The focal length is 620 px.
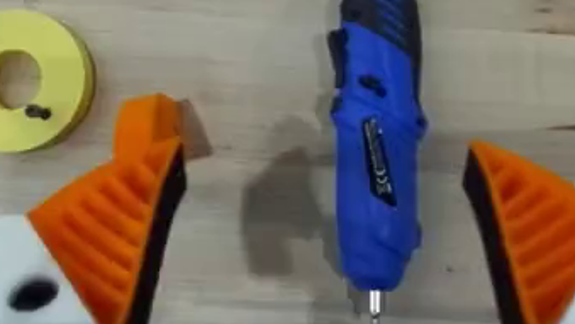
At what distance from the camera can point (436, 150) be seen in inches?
15.23

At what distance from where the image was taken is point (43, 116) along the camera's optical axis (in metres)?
0.38

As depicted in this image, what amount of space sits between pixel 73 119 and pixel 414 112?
0.21 metres

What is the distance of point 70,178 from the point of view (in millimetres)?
396

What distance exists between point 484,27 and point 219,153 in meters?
0.19

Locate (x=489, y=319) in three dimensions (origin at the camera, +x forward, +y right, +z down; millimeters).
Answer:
(383, 124, 96)

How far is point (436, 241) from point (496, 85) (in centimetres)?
10.5

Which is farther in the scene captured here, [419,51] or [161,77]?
[161,77]

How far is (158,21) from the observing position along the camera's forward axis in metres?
0.40

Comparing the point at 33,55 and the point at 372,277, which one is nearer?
the point at 372,277

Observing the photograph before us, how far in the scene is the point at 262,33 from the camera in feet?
1.29

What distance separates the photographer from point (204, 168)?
1.289 ft

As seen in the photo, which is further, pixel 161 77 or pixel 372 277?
pixel 161 77

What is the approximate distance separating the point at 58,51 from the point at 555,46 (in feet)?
1.02

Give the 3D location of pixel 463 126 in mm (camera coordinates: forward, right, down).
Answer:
(387, 111, -23)

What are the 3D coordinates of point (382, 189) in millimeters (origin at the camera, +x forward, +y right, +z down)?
(342, 52, 15)

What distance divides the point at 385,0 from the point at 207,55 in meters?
0.12

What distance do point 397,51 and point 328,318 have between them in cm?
16.8

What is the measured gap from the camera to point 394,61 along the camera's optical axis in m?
0.35

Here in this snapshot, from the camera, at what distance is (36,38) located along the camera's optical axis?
38.2 centimetres

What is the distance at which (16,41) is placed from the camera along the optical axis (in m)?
0.38
